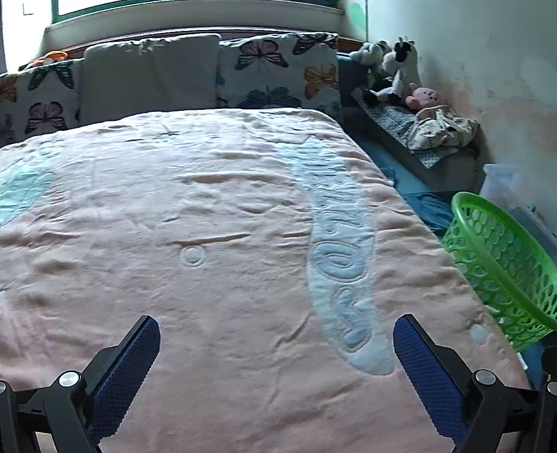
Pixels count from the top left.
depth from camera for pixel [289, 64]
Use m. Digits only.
1.100
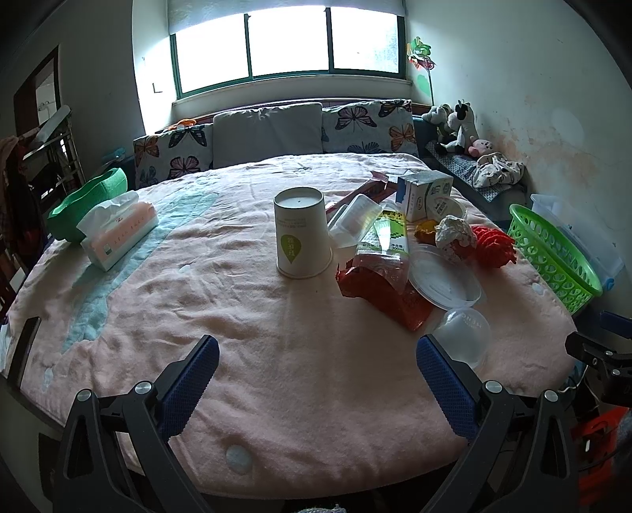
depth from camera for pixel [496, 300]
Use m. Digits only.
0.230
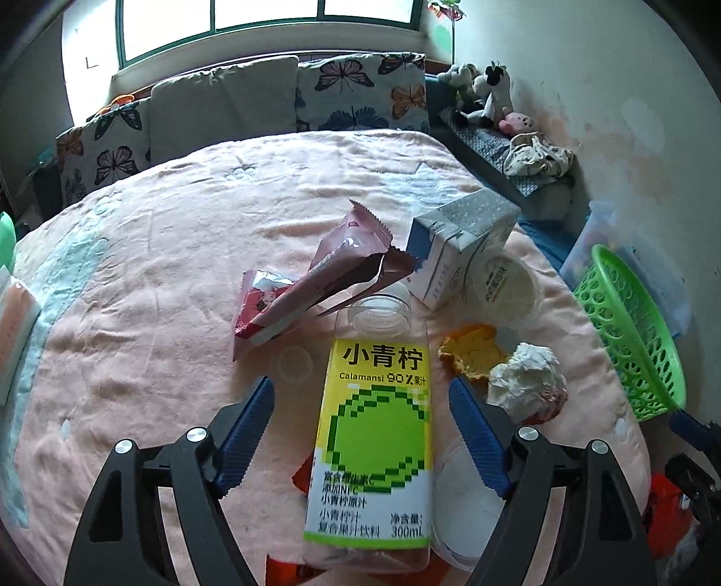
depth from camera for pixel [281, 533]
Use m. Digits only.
0.113
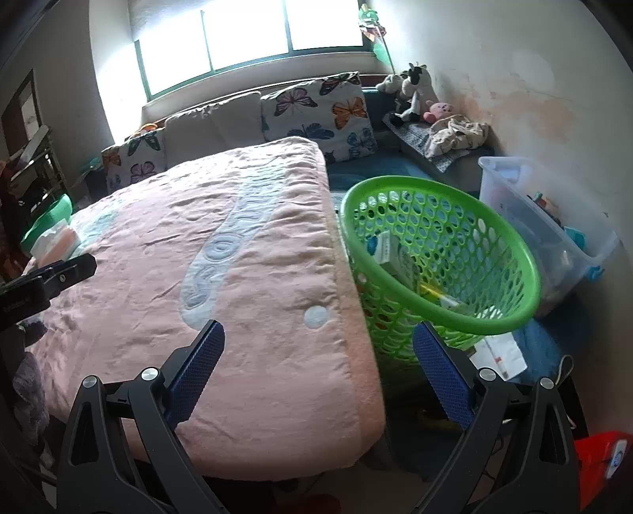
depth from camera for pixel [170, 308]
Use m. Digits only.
0.235
